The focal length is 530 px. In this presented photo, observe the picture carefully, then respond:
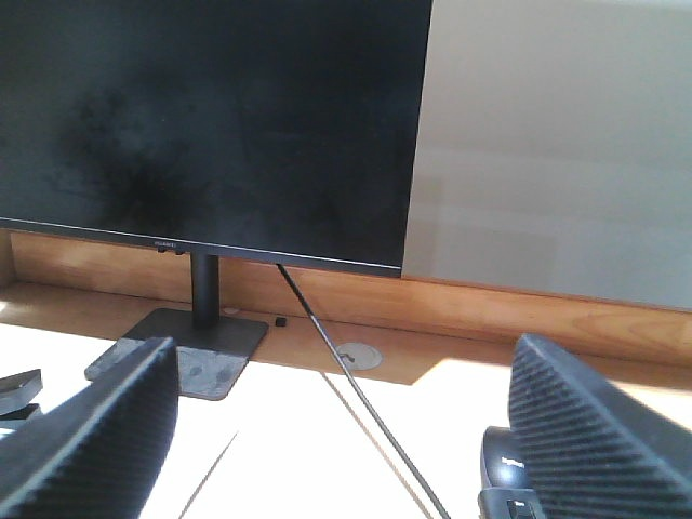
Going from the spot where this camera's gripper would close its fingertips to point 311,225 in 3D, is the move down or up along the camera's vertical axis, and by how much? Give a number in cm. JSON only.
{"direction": "up", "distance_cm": 4.9}

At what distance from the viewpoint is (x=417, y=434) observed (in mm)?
583

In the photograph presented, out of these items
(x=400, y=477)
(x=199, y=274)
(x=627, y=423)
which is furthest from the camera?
(x=199, y=274)

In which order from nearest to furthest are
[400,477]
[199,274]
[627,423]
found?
[627,423]
[400,477]
[199,274]

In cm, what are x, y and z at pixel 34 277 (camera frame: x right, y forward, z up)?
(-49.3, 85.8, -5.5)

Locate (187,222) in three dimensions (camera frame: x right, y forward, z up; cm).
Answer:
(-17.6, 60.2, 2.3)

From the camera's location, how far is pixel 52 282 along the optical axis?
857 millimetres

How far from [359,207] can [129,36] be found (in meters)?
0.29

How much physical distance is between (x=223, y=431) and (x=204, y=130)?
31.7 cm

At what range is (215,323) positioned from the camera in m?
0.76

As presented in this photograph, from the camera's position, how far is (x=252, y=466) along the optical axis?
51.8cm

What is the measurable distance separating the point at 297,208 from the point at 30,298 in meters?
0.50

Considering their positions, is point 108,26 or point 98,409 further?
point 108,26

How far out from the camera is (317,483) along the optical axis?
0.51 metres

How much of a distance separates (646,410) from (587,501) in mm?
18

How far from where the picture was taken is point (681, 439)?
78 millimetres

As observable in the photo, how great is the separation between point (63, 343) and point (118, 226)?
7.99 inches

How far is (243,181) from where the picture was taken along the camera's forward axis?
577mm

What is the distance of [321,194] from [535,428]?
470 millimetres

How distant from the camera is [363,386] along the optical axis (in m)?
0.66

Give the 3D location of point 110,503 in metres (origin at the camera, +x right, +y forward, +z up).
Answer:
(-0.038, 0.089, -0.043)

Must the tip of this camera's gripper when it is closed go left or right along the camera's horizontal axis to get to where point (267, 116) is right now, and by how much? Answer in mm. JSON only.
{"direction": "left", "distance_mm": 79}

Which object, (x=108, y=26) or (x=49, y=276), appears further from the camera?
(x=49, y=276)

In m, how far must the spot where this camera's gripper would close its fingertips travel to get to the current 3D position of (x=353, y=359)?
0.60

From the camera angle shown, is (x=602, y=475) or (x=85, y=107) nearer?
(x=602, y=475)

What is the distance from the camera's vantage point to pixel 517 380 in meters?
0.12

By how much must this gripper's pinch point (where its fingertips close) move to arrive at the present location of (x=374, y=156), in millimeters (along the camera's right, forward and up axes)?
(31, 425, 118)
